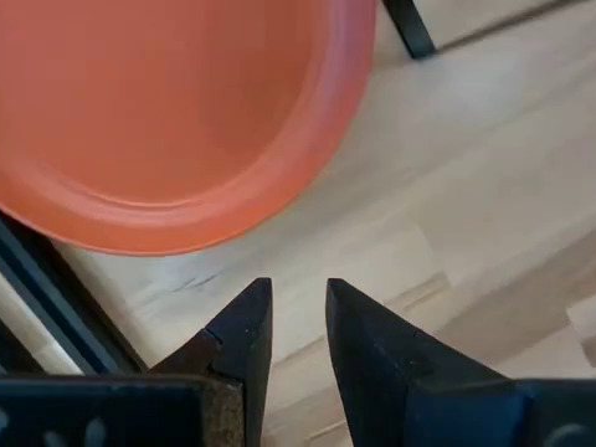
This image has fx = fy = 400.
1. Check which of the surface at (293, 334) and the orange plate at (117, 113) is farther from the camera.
That's the surface at (293, 334).
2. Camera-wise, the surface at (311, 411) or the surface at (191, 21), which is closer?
The surface at (191, 21) is nearer.
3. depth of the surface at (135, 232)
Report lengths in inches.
7.4 inches from the camera.
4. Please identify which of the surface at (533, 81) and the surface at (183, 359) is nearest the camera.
That would be the surface at (183, 359).
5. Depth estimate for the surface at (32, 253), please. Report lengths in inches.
Close to 7.8 inches.
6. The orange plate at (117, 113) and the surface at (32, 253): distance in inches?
3.4 inches
